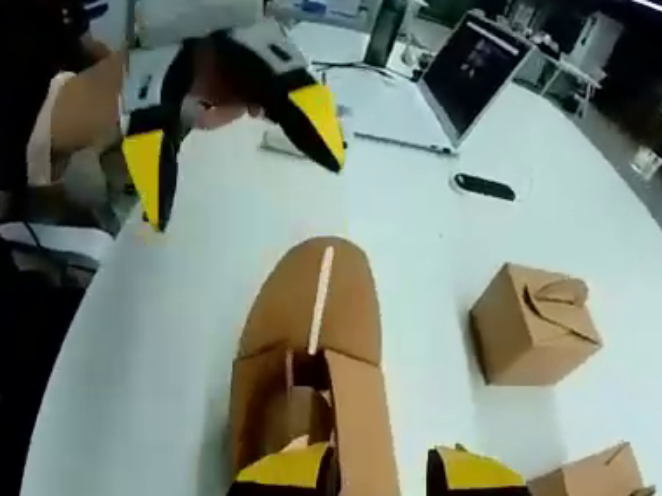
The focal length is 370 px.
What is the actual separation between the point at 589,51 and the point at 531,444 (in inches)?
237.58

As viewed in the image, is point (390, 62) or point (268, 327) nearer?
point (268, 327)

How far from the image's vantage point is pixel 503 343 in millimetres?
309

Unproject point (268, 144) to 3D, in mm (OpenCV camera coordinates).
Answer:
(-94, -152, 521)

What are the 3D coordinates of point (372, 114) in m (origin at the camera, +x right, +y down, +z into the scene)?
(0.077, -0.264, 0.690)

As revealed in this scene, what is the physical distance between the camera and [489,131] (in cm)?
81.3

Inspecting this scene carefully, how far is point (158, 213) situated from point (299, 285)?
81 mm

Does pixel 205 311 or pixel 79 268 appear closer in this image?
pixel 205 311

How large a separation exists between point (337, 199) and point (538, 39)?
19.865 feet

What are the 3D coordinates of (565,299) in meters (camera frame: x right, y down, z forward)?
(0.224, 0.047, 0.301)

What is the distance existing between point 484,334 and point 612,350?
0.777 feet

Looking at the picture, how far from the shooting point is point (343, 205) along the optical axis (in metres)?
0.475

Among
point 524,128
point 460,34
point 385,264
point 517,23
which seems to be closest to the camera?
point 385,264

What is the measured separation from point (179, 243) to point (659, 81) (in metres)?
5.700

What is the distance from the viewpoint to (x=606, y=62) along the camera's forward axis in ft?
12.298

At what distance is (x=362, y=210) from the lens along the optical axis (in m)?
0.476

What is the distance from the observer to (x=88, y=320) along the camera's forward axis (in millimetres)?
290

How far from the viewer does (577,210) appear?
2.117 feet

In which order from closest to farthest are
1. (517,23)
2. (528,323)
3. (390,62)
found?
1. (528,323)
2. (390,62)
3. (517,23)

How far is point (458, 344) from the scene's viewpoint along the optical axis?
13.85 inches

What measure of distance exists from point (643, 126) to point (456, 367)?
543.7 centimetres

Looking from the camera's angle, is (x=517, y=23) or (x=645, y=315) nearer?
(x=645, y=315)

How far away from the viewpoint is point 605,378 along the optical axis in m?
0.348
